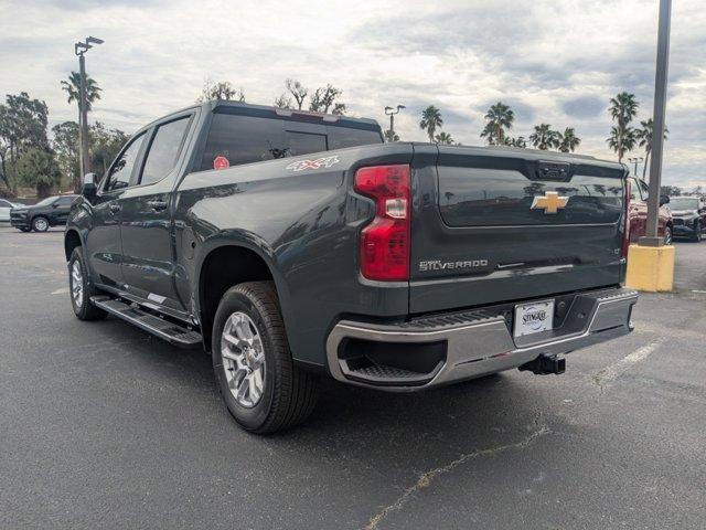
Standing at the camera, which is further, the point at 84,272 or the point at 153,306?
the point at 84,272

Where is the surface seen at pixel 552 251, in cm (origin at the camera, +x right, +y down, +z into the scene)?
(110, -8, 314)

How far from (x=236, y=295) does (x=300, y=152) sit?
170 cm

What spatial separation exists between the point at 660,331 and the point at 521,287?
12.7 feet

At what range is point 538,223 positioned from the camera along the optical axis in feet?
9.96

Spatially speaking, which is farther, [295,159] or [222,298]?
[222,298]

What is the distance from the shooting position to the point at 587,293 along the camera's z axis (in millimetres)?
3430

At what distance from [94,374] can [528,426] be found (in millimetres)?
3203

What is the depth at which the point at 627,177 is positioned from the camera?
3656mm

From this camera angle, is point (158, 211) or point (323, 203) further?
point (158, 211)

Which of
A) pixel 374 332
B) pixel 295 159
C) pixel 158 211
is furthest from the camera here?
pixel 158 211

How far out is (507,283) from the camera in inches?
115

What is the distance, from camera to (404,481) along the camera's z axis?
2803 mm

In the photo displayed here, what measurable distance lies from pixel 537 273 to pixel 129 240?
130 inches

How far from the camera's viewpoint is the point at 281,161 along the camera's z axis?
3.05m

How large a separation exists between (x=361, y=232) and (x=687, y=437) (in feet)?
7.84

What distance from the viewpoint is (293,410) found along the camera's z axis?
3.14 meters

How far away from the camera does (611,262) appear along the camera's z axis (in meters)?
3.58

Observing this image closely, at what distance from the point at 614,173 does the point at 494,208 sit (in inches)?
48.6

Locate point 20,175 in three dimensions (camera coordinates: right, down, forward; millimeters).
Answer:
(-30050, -8123, 51500)

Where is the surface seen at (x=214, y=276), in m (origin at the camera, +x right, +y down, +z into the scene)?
(-0.90, 0.08, 3.71)

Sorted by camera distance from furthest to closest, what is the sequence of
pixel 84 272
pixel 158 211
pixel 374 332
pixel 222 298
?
pixel 84 272 > pixel 158 211 > pixel 222 298 > pixel 374 332

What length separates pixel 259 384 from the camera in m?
3.26
